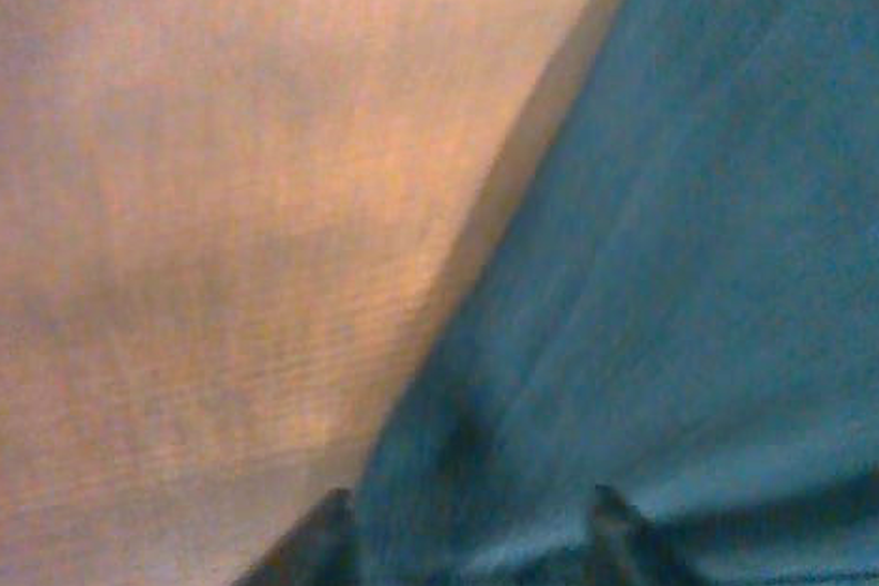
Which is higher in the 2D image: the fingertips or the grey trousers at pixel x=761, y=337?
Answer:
the grey trousers at pixel x=761, y=337
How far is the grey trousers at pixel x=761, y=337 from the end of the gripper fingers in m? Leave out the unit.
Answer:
0.076
